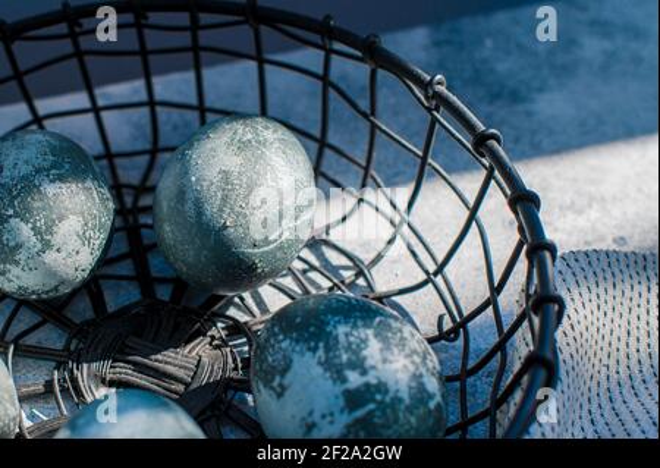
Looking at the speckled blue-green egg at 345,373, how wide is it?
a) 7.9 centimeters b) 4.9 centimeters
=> b) 4.9 centimeters
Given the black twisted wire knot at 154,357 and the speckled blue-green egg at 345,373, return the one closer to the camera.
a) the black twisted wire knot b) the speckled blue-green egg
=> b) the speckled blue-green egg
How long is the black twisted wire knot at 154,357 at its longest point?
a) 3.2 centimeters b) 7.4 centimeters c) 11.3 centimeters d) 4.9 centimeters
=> d) 4.9 centimeters
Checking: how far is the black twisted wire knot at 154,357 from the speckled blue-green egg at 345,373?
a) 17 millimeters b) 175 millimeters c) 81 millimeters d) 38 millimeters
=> c) 81 millimeters
